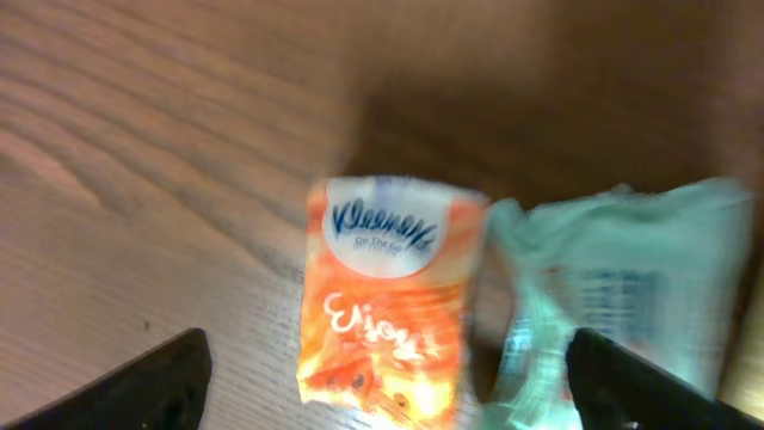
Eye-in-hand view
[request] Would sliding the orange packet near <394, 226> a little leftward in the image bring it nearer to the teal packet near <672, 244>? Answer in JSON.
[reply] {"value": "no"}
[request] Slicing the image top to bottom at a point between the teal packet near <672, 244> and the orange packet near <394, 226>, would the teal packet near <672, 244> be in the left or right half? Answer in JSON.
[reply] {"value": "right"}
